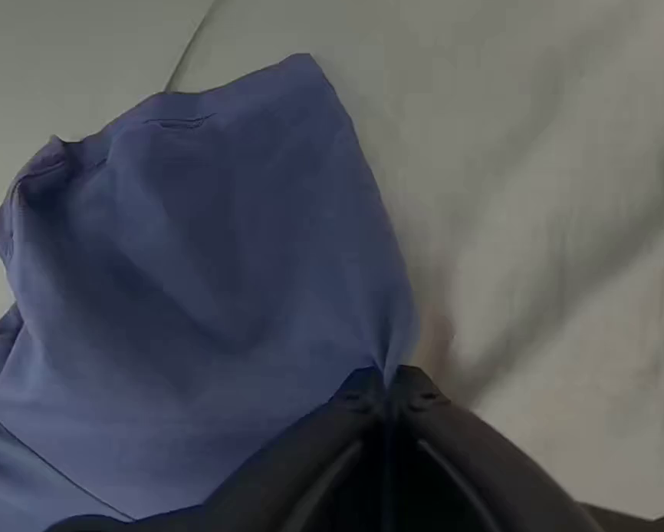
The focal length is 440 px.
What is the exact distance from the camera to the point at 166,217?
5.84 inches

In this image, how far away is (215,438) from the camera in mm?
128

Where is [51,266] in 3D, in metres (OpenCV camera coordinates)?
(-0.107, 0.004, 0.146)

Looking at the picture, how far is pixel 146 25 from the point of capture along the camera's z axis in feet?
0.693

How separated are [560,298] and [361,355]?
0.219 feet

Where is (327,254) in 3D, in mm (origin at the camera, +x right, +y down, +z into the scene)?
(-2, -4, 141)

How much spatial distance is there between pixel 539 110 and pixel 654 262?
74mm

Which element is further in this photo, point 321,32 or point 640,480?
point 321,32

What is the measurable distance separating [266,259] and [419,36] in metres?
0.119

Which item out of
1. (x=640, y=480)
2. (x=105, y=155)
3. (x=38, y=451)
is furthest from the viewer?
(x=105, y=155)

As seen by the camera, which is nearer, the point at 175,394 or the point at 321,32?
the point at 175,394

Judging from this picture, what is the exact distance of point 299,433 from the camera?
8.4 cm

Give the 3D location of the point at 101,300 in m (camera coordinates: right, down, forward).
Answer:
(-0.081, 0.014, 0.143)

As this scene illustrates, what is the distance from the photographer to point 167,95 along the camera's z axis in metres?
0.182

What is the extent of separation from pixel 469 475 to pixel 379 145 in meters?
0.122

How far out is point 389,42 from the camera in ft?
0.571

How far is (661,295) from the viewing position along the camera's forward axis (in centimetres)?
12.1

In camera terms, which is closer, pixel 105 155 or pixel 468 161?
pixel 468 161

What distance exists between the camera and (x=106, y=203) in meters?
0.158

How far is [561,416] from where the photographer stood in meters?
0.118

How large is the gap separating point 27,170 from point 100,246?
2.76 inches

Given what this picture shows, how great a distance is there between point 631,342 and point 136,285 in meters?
0.168

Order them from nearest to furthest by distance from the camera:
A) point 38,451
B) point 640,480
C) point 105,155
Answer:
point 640,480, point 38,451, point 105,155
